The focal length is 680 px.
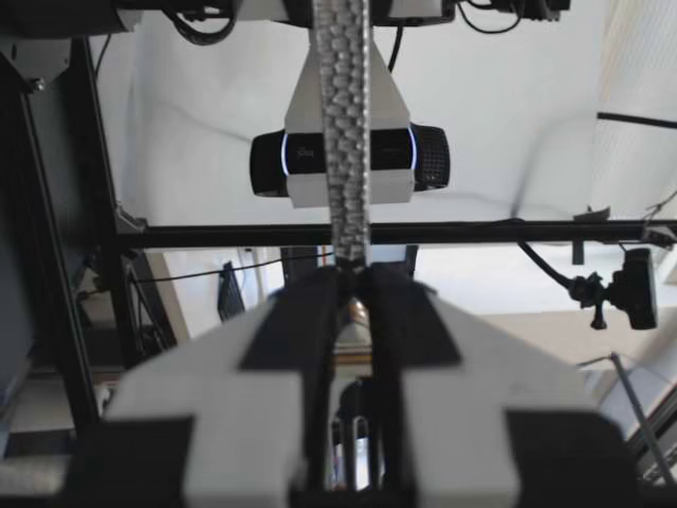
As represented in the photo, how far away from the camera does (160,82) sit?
78.6 centimetres

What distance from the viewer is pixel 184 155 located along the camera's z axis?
80.2 centimetres

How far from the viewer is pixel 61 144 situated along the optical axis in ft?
2.061

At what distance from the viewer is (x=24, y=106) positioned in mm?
506

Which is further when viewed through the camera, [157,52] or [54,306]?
[157,52]

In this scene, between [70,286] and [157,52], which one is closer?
[70,286]

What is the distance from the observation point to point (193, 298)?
1.215m

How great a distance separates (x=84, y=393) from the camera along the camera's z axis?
64.2cm

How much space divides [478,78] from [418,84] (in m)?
0.073

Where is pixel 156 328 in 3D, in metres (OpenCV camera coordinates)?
(-0.262, 0.101, 0.870)

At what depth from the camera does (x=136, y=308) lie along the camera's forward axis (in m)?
0.816

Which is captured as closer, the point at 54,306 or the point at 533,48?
the point at 54,306

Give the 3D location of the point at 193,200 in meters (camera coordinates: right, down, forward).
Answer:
(-0.200, -0.060, 0.810)

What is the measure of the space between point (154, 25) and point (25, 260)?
0.355m

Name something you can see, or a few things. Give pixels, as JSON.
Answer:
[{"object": "fork", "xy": [341, 127]}]

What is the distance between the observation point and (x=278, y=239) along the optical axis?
2.506 feet

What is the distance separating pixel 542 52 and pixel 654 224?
0.255m

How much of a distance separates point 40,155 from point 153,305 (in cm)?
38.5
